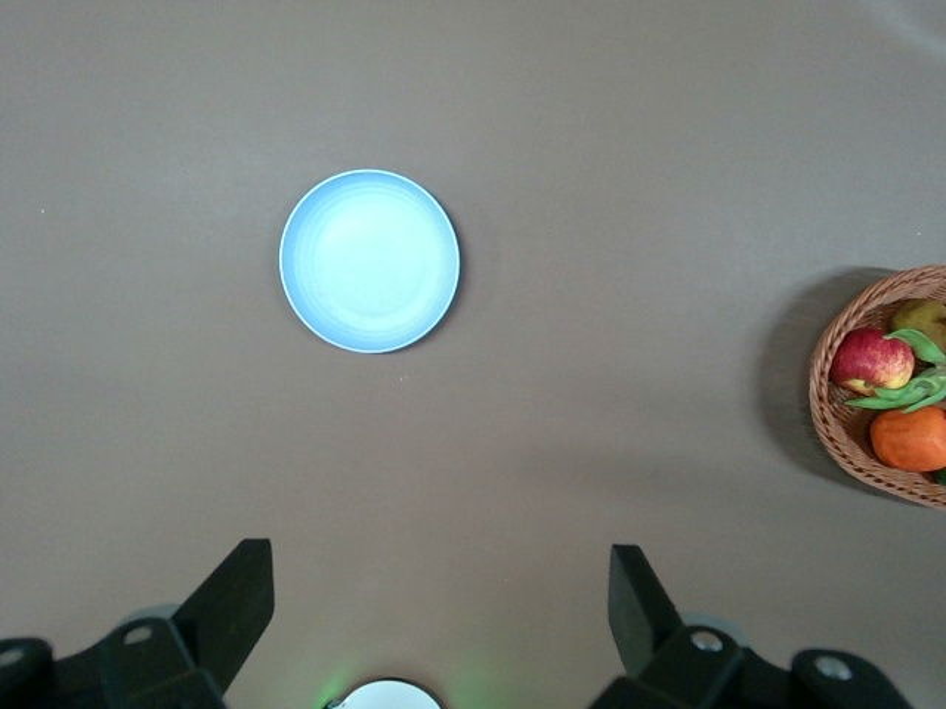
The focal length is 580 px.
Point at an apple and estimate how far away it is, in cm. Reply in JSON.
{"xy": [872, 361], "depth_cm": 57.3}
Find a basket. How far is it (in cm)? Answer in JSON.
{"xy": [843, 427], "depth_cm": 64.1}
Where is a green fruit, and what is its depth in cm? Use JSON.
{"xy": [921, 313], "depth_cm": 59.7}
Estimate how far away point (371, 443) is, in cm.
68.6
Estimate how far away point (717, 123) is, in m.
0.623
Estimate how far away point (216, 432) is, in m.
0.690
